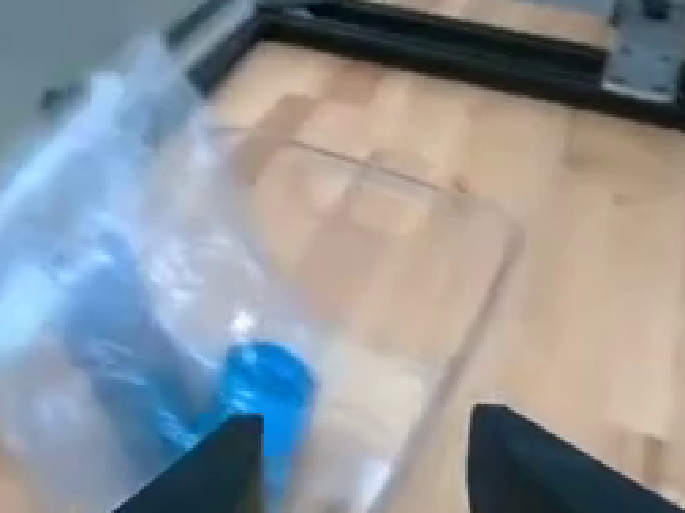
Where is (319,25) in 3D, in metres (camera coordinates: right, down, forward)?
(-0.021, -0.195, 0.756)

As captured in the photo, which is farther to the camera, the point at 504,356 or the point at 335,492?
the point at 504,356

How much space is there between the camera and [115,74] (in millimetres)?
372

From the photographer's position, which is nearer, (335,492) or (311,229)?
(335,492)

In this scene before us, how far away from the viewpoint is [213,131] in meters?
0.419

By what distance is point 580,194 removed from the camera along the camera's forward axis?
2.022 ft

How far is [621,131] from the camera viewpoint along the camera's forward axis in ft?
2.233

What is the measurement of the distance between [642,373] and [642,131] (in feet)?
0.850

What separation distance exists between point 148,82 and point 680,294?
34.2 cm

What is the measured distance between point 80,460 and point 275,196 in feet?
1.013

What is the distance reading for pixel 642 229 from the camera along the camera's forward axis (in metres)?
0.587

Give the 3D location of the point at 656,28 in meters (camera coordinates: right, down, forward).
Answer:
(0.265, -0.193, 0.772)

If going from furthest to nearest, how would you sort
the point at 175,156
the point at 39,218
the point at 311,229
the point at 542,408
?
the point at 311,229 > the point at 542,408 > the point at 175,156 > the point at 39,218

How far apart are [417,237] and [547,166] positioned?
0.131 m

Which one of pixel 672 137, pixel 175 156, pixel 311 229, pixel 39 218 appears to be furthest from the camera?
pixel 672 137

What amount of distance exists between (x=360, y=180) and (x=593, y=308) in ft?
0.594

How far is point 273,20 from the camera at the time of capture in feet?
2.495

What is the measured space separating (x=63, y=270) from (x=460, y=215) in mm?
326

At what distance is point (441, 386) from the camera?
469 millimetres

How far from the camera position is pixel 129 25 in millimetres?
2712

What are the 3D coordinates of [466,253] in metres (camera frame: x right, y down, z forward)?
(0.076, -0.001, 0.558)

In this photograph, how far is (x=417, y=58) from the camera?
0.732 meters

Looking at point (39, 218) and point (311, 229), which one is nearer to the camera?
point (39, 218)
